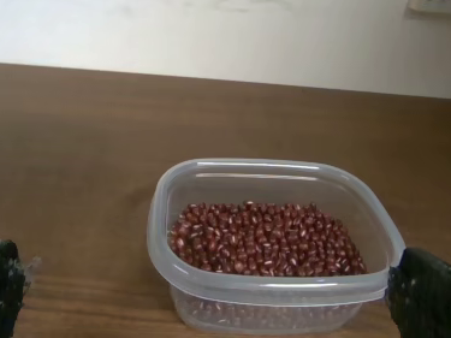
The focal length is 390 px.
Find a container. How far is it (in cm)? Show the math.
Pixel: (235, 303)
Edge pixels: (148, 246), (403, 246)
Size in the image = 403 - 148 = 255 px
Physical size ≈ 15.7 cm
Depth = focal length * physical size / size in the image = 390 * 15.7 / 255 = 24.0 cm
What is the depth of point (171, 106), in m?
0.54
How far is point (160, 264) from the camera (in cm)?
22.2
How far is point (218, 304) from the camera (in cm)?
23.3
